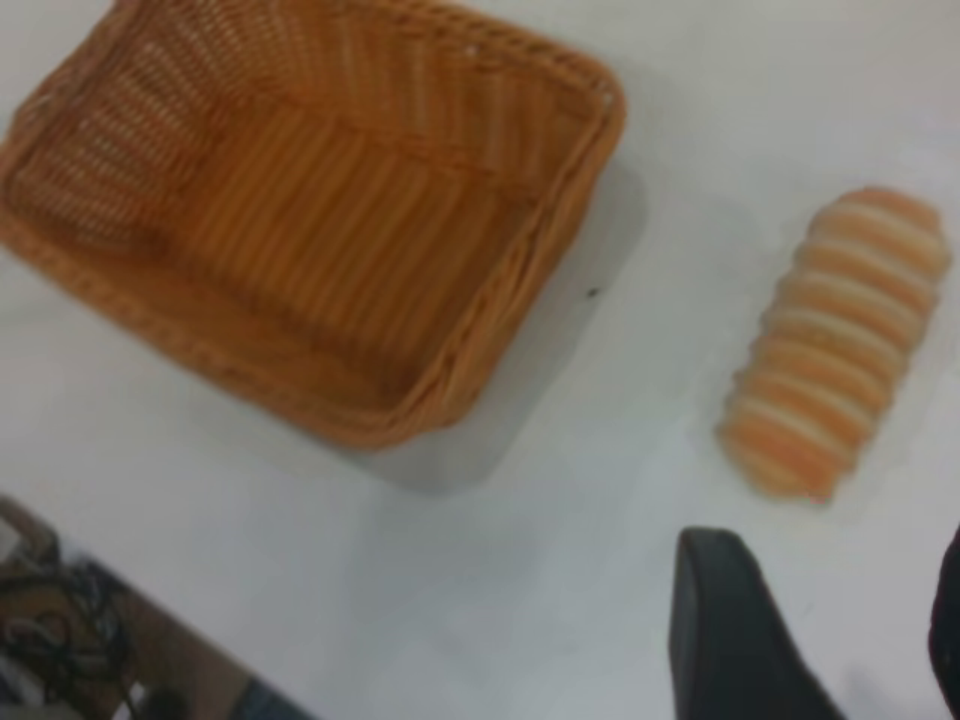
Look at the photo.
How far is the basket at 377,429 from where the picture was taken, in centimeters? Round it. It's about 37 cm away.
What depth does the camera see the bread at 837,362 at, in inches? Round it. About 15 in.
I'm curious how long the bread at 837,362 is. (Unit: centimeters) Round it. It's 15 cm long.
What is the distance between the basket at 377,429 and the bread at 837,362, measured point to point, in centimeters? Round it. It's about 19 cm.
